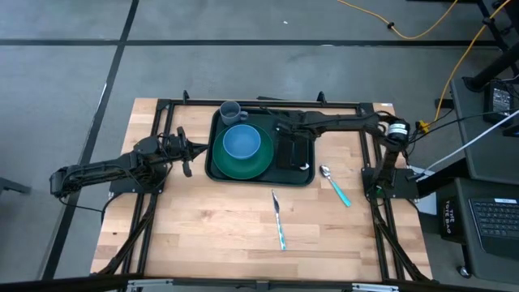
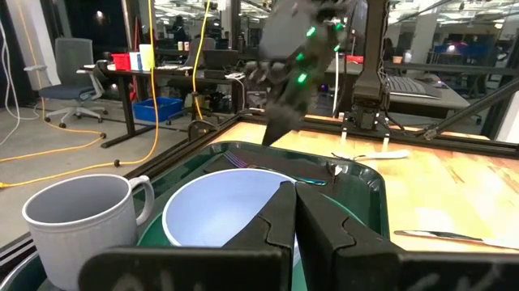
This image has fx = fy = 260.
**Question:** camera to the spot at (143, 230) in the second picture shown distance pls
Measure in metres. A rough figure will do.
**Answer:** Roughly 0.3 m.

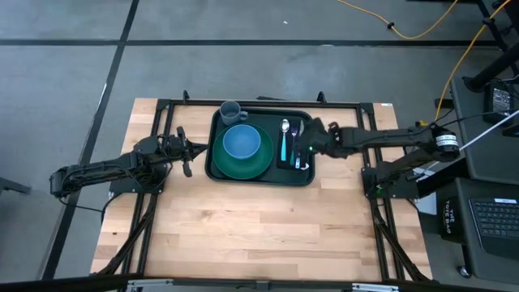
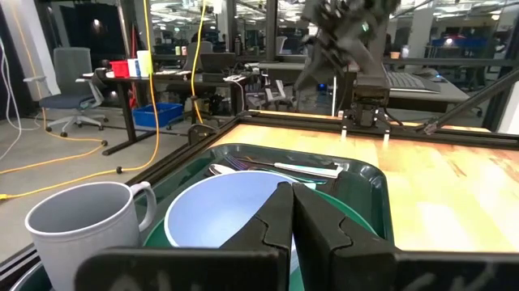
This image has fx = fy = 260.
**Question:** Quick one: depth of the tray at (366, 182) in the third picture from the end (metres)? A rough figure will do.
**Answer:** About 0.5 m.

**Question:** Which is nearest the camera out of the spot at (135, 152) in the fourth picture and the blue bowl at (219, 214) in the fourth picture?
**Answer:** The blue bowl at (219, 214) in the fourth picture is closer.

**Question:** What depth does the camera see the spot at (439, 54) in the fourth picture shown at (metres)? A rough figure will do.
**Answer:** I'd say 3.3 m.

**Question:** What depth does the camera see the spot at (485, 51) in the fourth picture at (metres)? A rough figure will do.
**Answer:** That's 3.2 m.

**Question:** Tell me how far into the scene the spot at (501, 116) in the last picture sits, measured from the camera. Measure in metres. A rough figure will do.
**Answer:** 2.5 m, roughly.

